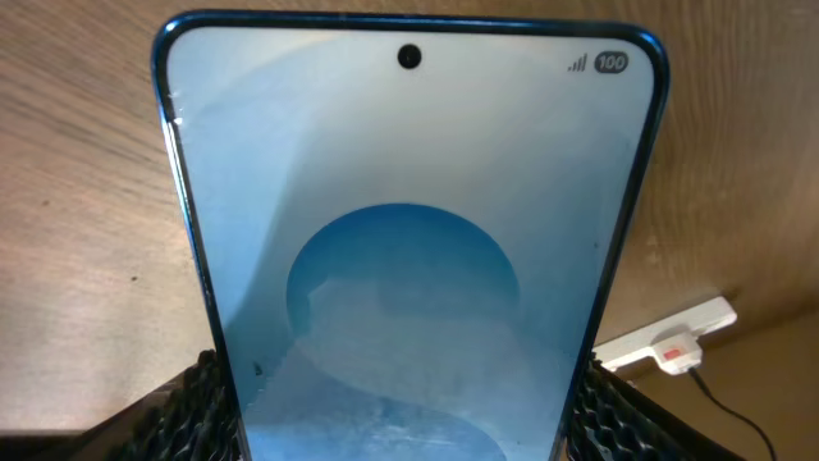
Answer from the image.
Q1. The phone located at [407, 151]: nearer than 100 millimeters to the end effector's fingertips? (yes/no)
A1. yes

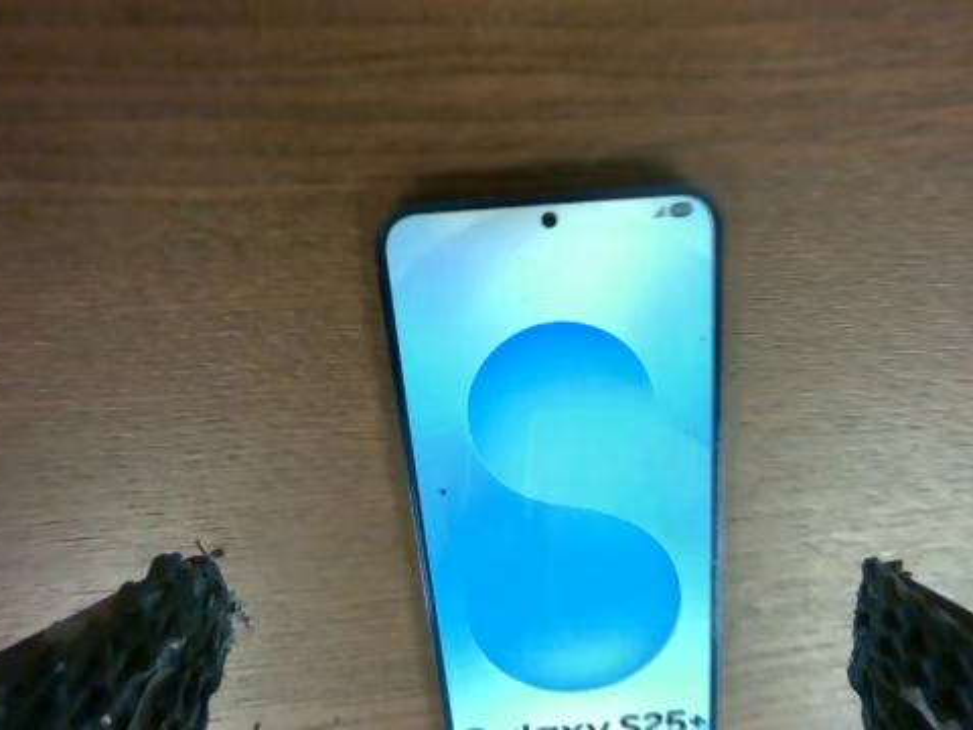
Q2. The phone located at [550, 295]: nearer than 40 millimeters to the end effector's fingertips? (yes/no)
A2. no

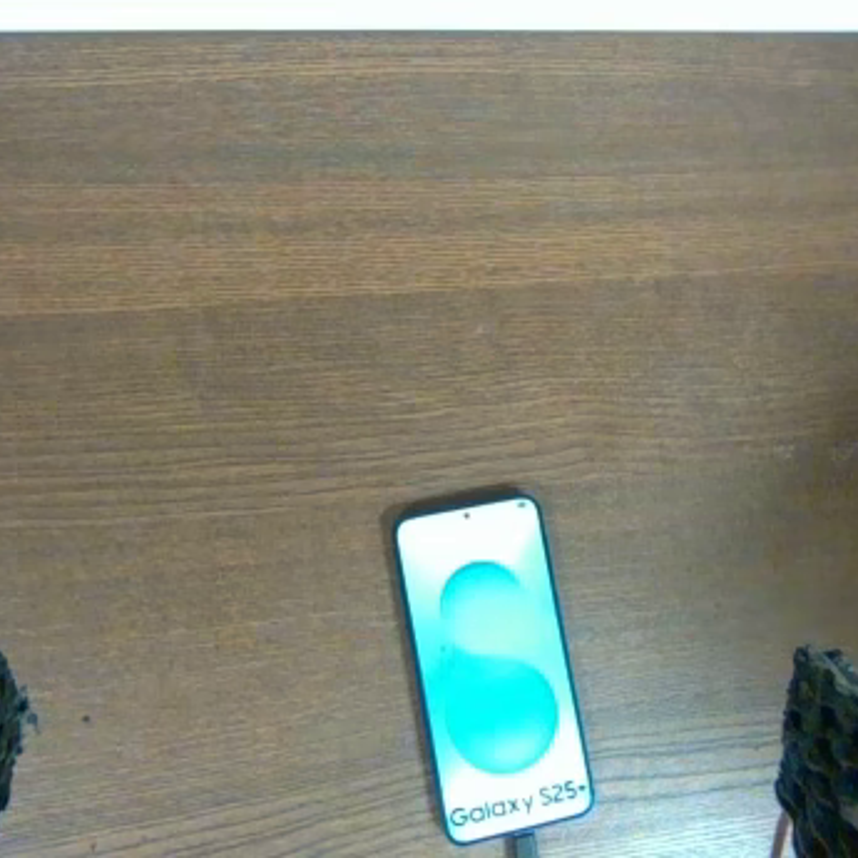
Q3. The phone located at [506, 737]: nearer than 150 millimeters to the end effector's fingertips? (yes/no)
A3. no

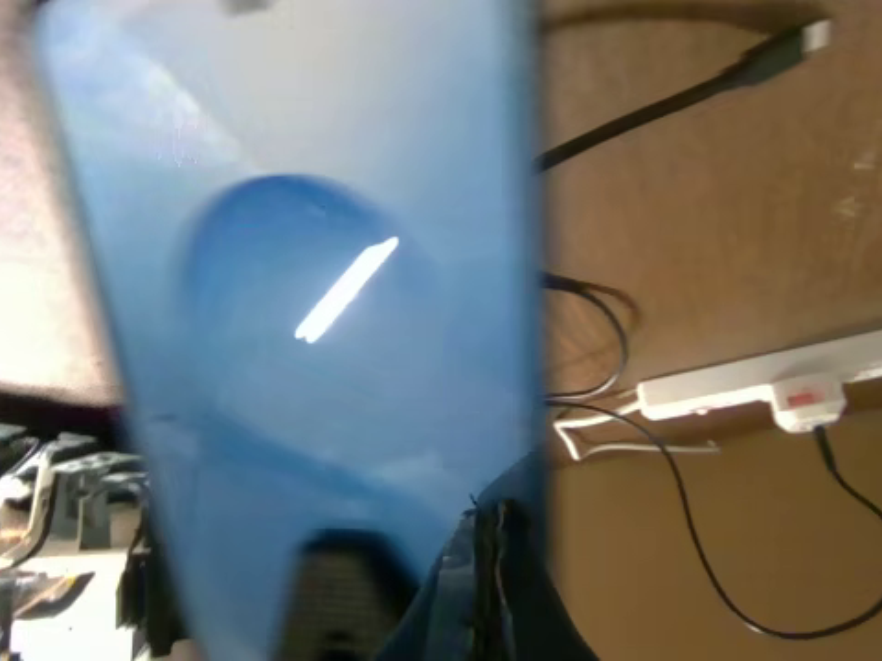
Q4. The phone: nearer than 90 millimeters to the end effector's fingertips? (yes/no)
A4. no

